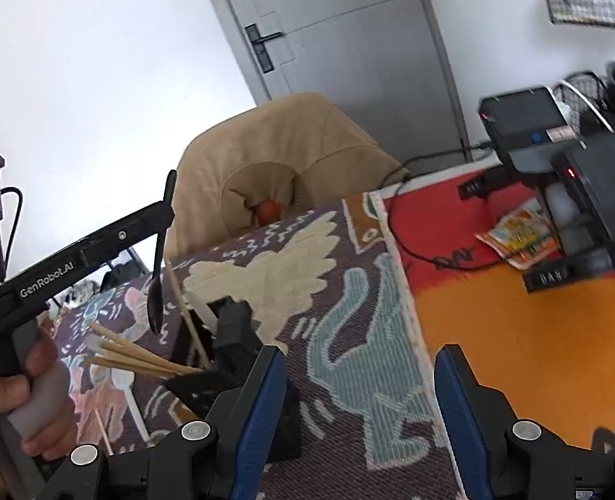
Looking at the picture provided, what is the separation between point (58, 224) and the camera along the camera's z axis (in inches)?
81.12

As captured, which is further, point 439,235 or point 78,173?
point 78,173

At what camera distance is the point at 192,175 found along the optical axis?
84.4 centimetres

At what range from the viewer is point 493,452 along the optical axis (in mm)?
68

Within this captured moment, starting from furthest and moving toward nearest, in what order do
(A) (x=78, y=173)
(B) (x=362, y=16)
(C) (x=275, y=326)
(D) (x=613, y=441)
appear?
(A) (x=78, y=173)
(B) (x=362, y=16)
(C) (x=275, y=326)
(D) (x=613, y=441)

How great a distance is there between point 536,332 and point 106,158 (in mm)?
2090

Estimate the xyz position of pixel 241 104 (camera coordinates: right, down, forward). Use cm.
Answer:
(-31.7, -67.1, 171.5)

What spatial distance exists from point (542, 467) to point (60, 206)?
2487 millimetres

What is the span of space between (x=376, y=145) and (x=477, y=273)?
37.2 cm

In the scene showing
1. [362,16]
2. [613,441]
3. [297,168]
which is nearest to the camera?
[613,441]

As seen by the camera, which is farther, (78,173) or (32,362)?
(78,173)

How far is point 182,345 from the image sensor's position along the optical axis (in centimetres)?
27.7

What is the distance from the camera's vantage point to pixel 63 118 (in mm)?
1717

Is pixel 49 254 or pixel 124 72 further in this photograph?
pixel 49 254

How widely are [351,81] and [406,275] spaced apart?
1.46m

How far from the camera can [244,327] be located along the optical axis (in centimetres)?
25.5

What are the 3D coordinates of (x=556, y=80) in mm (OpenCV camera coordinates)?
(567, -406, 718)

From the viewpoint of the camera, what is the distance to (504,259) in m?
0.37

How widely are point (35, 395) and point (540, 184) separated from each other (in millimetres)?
440

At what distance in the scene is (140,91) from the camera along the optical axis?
1.67m

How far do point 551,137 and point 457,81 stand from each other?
4.742 ft

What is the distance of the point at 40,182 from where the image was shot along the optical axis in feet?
6.27

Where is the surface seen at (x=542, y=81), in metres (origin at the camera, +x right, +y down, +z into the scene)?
(0.578, -0.433, 0.790)
